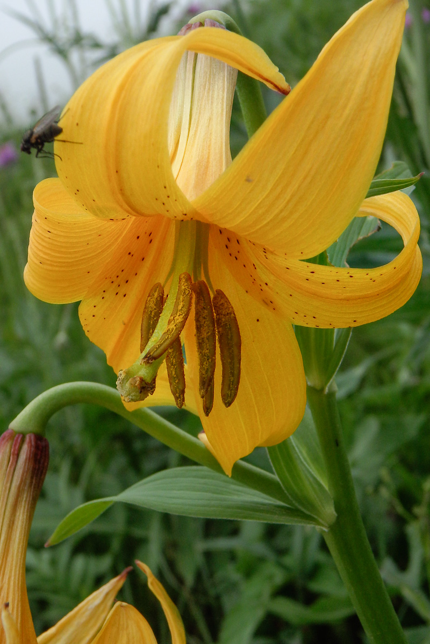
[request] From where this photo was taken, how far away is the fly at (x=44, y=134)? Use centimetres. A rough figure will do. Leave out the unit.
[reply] 14
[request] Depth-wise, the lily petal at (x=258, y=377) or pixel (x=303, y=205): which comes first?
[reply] pixel (x=303, y=205)
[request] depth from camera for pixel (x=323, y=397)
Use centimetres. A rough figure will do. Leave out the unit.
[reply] 17
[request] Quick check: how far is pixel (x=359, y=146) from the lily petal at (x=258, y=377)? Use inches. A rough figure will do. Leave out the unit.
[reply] 2
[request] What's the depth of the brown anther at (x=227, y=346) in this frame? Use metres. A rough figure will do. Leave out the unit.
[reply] 0.16
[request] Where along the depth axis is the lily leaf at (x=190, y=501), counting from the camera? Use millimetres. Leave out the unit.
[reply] 179
